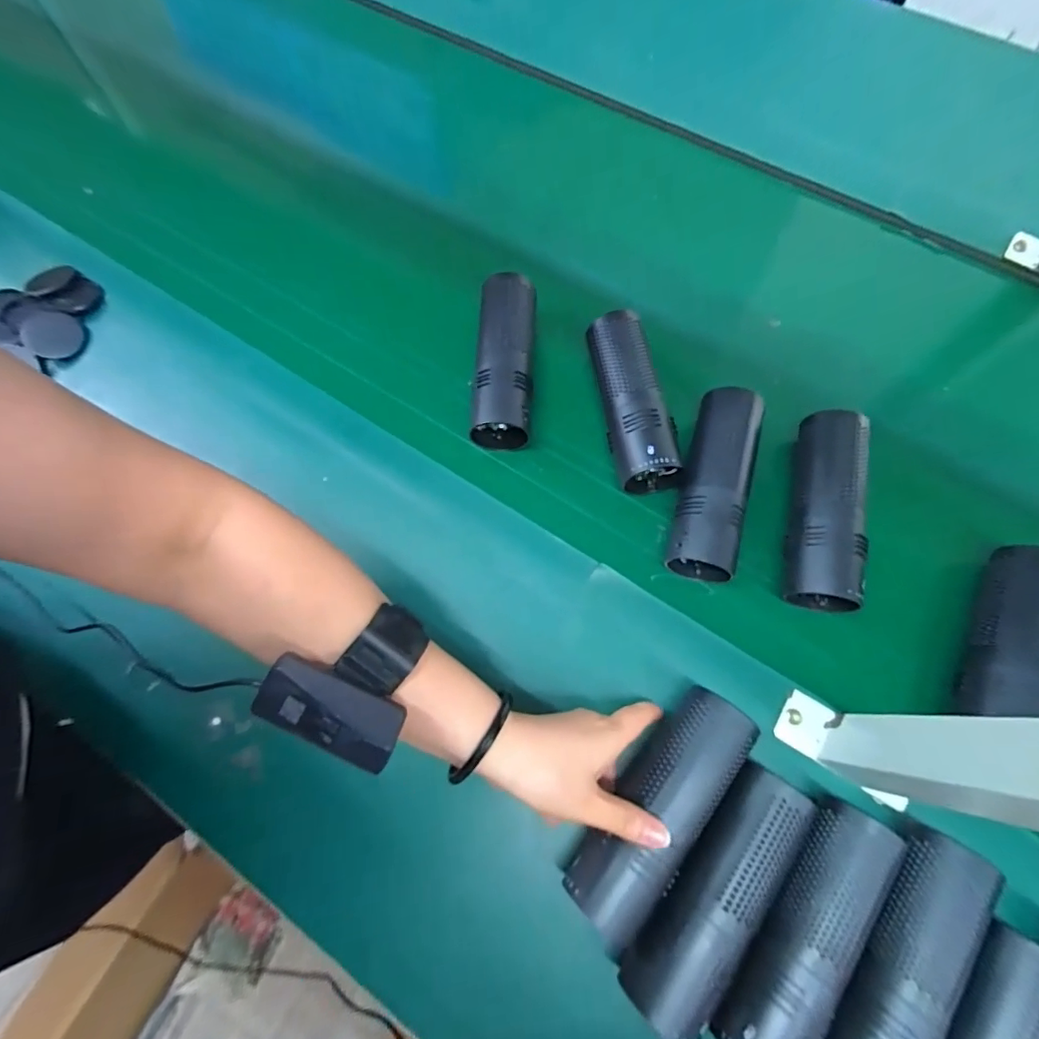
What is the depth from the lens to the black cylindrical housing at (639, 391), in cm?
47.9
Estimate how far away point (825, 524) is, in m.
0.414
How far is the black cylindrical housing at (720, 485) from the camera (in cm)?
44.9
